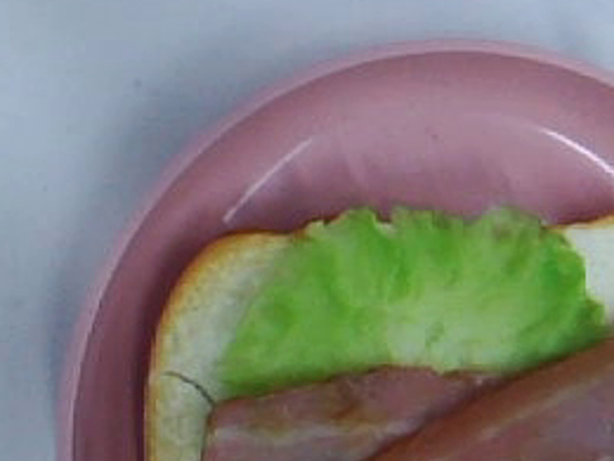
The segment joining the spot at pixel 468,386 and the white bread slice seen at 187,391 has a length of 7.0 cm.
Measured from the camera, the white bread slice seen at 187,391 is 27.9 cm away.
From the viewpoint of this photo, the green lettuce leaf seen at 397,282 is 29.0 cm away.
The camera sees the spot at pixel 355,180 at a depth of 30.9 cm.
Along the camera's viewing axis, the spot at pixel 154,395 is 28.0 cm out.
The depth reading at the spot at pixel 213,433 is 27.2 cm.
